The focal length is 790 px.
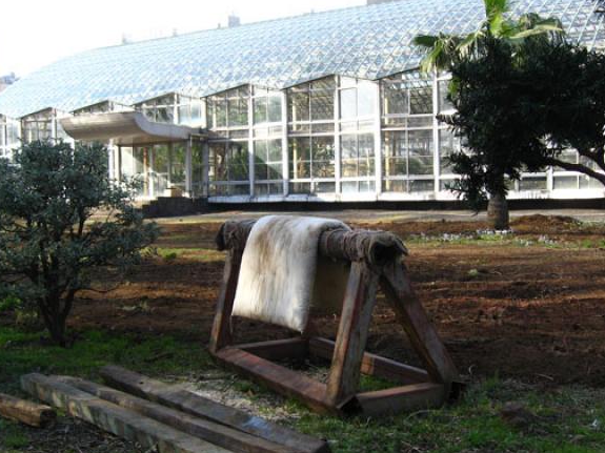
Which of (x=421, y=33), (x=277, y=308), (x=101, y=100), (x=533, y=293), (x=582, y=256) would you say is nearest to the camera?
(x=277, y=308)

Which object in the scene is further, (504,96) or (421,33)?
(421,33)

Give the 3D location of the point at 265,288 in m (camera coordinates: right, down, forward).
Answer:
(-0.27, 0.46, 5.86)

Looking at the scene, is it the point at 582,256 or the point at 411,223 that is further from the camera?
the point at 411,223

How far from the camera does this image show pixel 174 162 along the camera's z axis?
127 ft

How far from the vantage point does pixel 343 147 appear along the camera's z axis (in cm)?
3371

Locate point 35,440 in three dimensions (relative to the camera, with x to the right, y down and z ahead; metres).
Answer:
(-1.63, 1.31, 4.93)

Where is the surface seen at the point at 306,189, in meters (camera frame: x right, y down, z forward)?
(0.19, -1.62, 34.79)

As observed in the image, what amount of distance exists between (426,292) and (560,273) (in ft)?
8.02

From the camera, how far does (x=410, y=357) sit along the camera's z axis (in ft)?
22.0

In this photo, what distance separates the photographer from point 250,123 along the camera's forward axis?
3642 cm

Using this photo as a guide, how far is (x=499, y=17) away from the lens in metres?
18.2

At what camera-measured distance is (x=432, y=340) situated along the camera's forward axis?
5.29m

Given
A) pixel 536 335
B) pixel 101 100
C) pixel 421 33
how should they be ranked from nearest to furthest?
1. pixel 536 335
2. pixel 421 33
3. pixel 101 100

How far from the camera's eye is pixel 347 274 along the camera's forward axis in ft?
18.8

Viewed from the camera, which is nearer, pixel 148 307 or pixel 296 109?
pixel 148 307

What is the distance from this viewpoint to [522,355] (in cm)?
640

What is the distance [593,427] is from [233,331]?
3389 millimetres

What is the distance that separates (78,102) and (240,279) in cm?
3837

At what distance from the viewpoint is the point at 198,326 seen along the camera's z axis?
8.34m

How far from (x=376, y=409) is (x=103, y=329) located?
4265 mm

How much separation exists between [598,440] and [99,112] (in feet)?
117

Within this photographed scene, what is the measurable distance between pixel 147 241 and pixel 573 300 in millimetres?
4699
